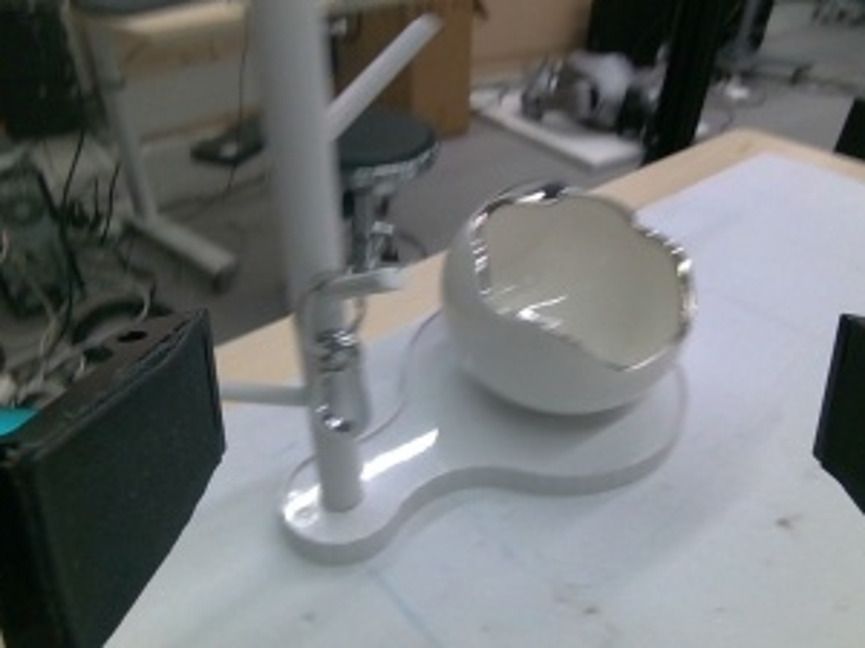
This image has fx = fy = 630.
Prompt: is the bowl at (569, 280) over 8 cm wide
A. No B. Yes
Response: B.

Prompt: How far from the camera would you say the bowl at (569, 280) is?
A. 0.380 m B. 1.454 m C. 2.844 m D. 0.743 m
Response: A.

